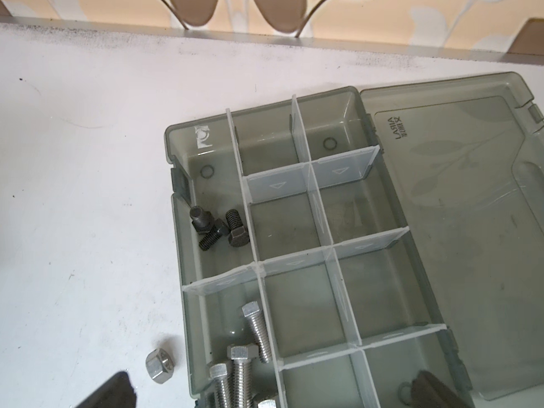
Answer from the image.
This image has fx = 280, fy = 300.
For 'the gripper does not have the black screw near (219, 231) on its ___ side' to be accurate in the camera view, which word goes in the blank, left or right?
right
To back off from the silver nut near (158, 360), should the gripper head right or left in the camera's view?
right
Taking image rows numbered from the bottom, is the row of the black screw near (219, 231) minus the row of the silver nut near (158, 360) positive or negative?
positive
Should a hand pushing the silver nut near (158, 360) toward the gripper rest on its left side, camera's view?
yes
